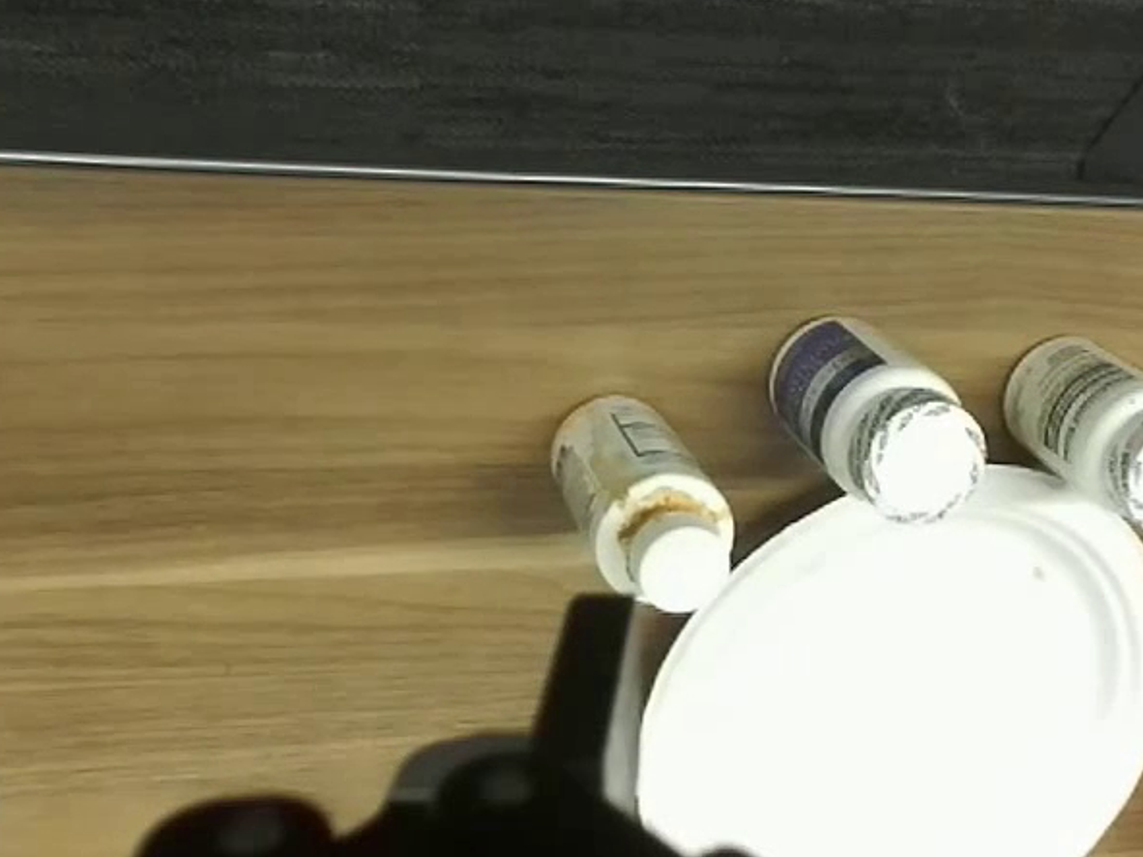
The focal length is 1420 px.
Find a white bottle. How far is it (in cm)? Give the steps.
Pixel: (873, 416)
Edges: (825, 469), (926, 367)
Span in the image = √((926 - 825)² + (469 - 367)²) = 144 px
True span ≈ 4.4 cm
Distance = focal length · true span / span in the image = 1420 · 4.4 / 144 = 43.4 cm
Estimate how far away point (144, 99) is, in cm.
142.1
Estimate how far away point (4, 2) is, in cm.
135.7
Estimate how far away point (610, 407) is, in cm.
46.4
